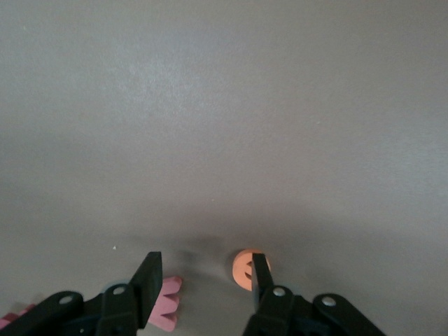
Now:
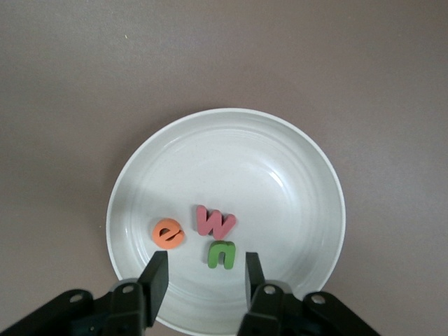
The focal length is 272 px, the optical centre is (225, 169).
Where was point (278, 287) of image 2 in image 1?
on the gripper
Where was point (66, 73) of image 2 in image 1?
[395, 239]
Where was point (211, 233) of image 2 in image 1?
out of view
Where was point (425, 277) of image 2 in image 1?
out of view
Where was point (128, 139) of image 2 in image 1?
out of view
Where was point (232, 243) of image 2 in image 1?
out of view
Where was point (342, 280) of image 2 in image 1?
out of view
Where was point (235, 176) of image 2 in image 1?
out of view
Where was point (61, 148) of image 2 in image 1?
[400, 324]
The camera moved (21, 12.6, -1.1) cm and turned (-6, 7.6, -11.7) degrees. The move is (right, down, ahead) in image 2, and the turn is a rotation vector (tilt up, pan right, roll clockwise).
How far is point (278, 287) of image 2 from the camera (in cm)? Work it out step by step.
Same point in image 1: it moves with the camera, so can't triangulate
Depth ≈ 11.7 cm
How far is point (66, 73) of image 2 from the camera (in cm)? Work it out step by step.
Same point in image 1: (395, 239)
Lens distortion: small
Corrected for the turn = (395, 239) rotated by (6, -7.6, 11.7) degrees = (332, 232)
Disparity in x = 332 - 66 = 266 px
Pixels from centre = 332 - 225 = 107 px
Depth = (focal length * move right - pixels from centre * move ahead) / disparity = (272 * 21 - 107 * (-1.1)) / 266 = (5712 - (-117.7)) / 266 = 5829.7 / 266 = 21.9 cm
